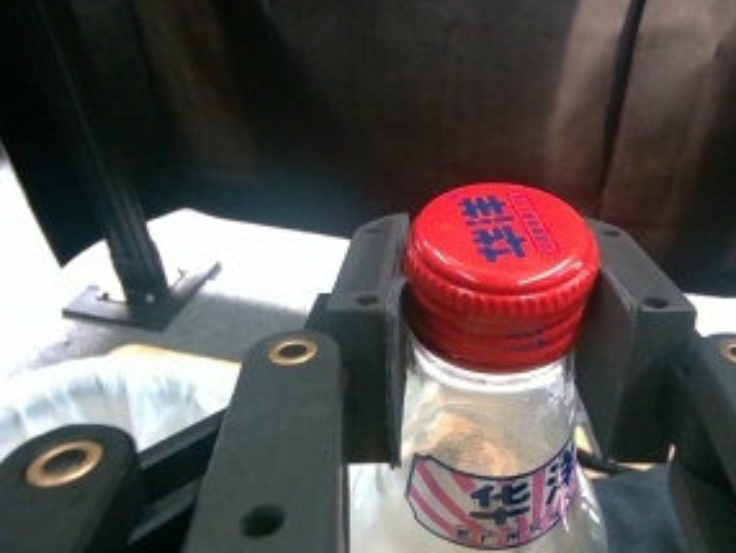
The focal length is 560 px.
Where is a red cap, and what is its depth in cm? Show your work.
Location: (500, 255)
Edge pixels: (407, 276), (595, 276)
Span in pixels = 595 − 407 = 188 px
Physical span ≈ 2.9 cm
Distance = focal length × physical span / span in pixels = 560 × 2.9 / 188 = 8.6 cm
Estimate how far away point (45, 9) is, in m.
1.05
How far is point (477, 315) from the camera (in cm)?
8.3
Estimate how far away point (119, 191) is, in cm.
129.6
